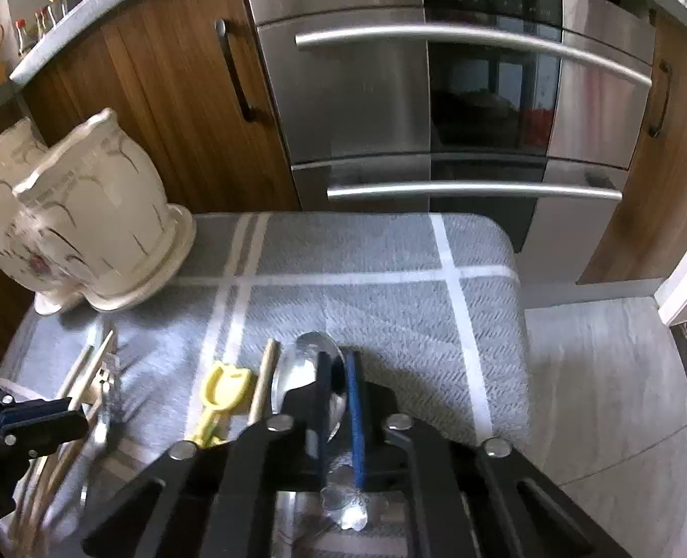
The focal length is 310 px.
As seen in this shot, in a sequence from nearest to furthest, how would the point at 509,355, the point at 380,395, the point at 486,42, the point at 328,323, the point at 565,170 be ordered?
1. the point at 380,395
2. the point at 509,355
3. the point at 328,323
4. the point at 486,42
5. the point at 565,170

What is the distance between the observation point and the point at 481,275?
16.0cm

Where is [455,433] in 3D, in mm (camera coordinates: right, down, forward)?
(46, 63, 111)

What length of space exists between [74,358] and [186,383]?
11.8 cm

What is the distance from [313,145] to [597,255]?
0.618m

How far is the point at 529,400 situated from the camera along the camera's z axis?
0.115 m

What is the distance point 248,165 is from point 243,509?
0.458 m

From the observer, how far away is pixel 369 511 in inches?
3.65

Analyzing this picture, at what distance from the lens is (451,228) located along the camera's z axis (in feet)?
0.614

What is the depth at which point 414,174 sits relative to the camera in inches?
16.89

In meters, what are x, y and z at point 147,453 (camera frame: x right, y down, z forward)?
(-0.100, 0.089, 0.117)

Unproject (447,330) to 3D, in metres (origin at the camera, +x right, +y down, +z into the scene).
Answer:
(0.050, 0.024, 0.143)

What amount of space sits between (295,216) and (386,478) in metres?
0.181

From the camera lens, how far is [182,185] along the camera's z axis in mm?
456

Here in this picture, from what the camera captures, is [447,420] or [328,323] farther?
[328,323]

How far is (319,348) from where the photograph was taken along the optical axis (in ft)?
0.424

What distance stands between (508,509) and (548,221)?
0.558m

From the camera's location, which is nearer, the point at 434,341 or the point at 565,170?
the point at 434,341

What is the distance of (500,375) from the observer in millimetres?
123

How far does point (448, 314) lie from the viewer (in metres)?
0.148

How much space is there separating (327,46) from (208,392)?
0.374 meters

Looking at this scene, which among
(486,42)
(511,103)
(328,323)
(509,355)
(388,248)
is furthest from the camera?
(511,103)
